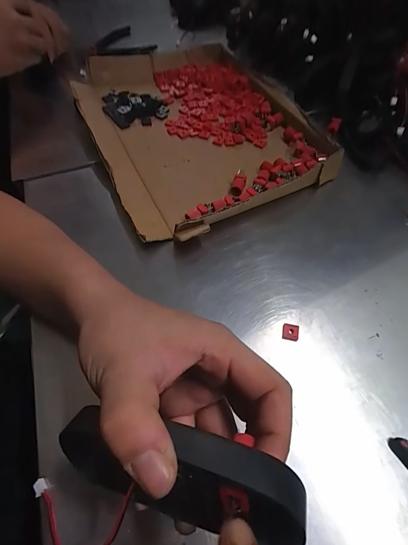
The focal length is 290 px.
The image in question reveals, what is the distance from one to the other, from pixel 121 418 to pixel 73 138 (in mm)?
681

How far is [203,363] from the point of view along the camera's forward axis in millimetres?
154

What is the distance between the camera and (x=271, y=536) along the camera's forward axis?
0.392 feet

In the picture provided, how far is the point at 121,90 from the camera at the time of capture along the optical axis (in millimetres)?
438

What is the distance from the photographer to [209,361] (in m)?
0.154

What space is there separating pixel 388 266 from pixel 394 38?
1.103 ft

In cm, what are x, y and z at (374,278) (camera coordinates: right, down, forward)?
(27.3, 1.0, 46.4)

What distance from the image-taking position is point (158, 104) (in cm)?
43.5

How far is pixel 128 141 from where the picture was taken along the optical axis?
38.6cm

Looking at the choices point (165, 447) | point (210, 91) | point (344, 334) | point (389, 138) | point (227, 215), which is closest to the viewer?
point (165, 447)

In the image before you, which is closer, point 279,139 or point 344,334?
point 279,139

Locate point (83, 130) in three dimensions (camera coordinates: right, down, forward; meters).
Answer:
(-0.253, -0.299, 0.609)

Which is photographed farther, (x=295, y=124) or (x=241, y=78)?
(x=241, y=78)

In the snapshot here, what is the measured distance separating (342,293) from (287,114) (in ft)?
0.964

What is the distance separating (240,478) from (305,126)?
42.2cm

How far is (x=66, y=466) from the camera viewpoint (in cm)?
27.2

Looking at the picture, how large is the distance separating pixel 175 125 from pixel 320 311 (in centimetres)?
38.4

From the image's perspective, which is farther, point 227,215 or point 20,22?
point 20,22

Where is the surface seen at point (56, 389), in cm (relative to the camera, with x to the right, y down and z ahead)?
(-13.8, 10.9, 27.0)

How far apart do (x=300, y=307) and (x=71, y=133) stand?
0.596 metres

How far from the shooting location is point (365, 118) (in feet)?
1.317

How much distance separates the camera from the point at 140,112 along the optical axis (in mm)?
416

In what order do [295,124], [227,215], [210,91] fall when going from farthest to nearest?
[210,91]
[295,124]
[227,215]
